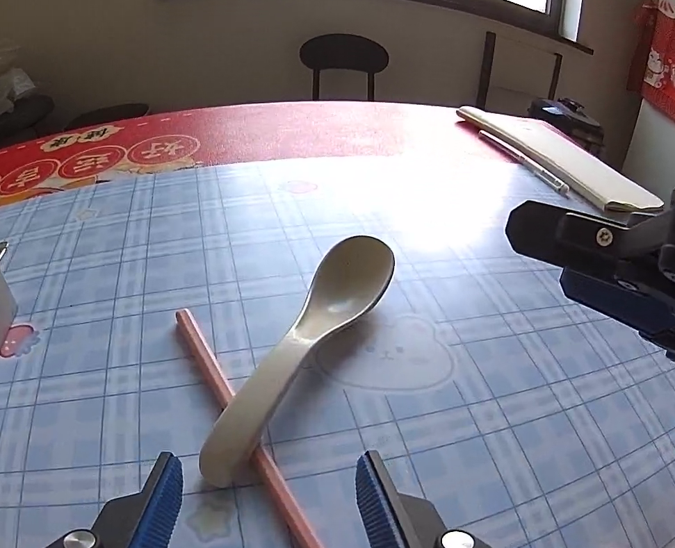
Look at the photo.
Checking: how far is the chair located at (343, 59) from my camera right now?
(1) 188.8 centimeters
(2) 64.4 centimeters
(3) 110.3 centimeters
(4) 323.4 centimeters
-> 3
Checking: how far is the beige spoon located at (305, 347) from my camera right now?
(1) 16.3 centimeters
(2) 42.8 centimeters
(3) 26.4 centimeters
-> 1
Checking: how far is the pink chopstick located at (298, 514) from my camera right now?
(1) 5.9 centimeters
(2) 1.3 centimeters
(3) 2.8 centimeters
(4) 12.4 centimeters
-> 4
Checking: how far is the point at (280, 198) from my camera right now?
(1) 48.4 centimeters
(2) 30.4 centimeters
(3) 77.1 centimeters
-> 2
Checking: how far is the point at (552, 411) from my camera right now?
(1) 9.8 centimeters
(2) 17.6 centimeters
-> 2
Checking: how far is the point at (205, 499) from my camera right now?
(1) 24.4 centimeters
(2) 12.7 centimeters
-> 2
